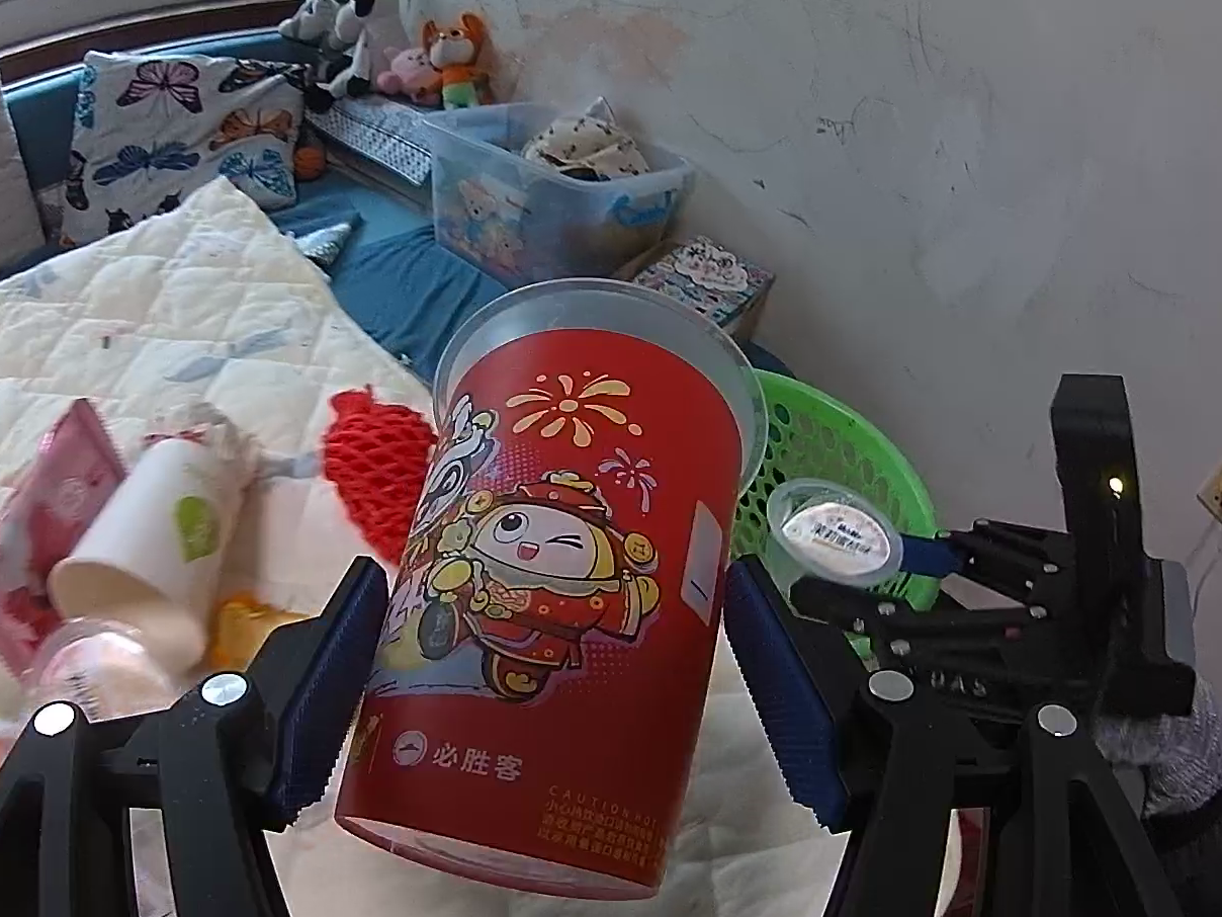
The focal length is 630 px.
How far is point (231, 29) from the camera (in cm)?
145.8
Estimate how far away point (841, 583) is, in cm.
22.8
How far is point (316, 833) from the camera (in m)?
0.176
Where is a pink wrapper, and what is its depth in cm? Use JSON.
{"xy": [61, 497], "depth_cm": 20.5}
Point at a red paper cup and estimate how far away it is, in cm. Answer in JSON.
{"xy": [522, 744], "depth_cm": 7.8}
